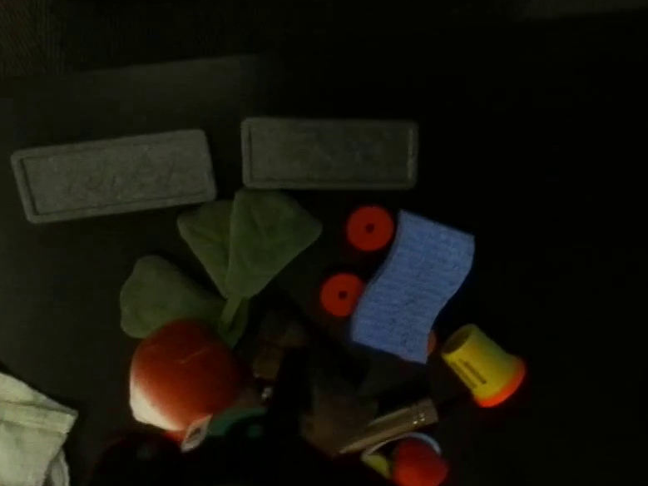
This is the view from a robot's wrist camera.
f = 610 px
Need depth of the orange disc @ [372, 225] from the camera. Answer in cm.
roughly 45.6 cm
Would a 7 cm slot accommodate the orange disc @ [372, 225] widthwise? Write 1 for yes and 0 for no.
1
